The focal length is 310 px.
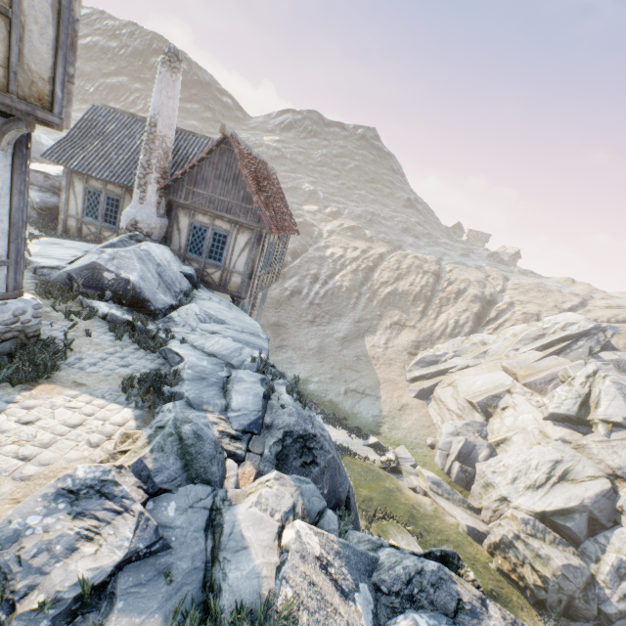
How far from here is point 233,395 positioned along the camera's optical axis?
6.09 meters

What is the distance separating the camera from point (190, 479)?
3992 millimetres

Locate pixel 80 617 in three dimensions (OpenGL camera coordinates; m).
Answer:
(-1.90, -2.49, -2.56)

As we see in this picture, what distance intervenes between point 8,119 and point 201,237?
8.31 meters

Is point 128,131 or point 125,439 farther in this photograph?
point 128,131

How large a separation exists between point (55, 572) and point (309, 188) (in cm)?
7497

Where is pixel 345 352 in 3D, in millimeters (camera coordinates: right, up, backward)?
(3468, -4192, -33125)

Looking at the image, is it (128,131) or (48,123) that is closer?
(48,123)

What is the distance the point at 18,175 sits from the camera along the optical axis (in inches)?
195

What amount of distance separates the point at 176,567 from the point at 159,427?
179cm

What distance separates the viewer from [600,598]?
13469 millimetres

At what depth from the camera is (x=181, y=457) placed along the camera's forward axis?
413 cm

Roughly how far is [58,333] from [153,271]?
3.27 meters

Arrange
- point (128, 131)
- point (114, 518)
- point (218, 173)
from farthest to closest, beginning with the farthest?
point (128, 131), point (218, 173), point (114, 518)

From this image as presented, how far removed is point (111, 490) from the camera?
10.6 feet

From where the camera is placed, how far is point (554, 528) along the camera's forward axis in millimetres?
15867

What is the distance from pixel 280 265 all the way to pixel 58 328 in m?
12.4

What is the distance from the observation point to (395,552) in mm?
4043

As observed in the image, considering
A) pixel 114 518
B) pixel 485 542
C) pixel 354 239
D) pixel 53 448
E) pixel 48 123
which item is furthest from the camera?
pixel 354 239

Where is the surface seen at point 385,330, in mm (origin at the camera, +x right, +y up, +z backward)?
(8738, -2052, -37531)

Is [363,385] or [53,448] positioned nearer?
[53,448]

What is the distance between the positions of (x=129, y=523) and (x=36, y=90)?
5.68 metres

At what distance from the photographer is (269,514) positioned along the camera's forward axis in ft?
12.7
